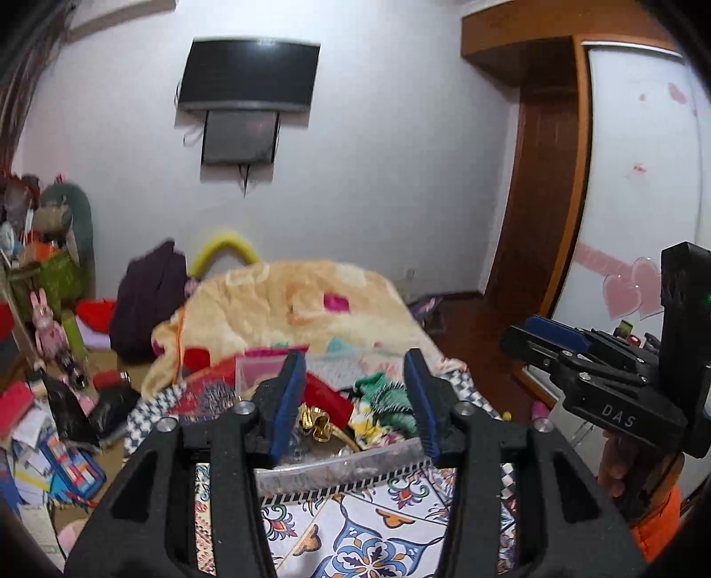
viewer distance to the wooden door at pixel 538,222 = 1.76 m
viewer distance to the red pouch at pixel 327,396 = 0.27 m
viewer distance to the spot at pixel 230,220 = 1.40 m
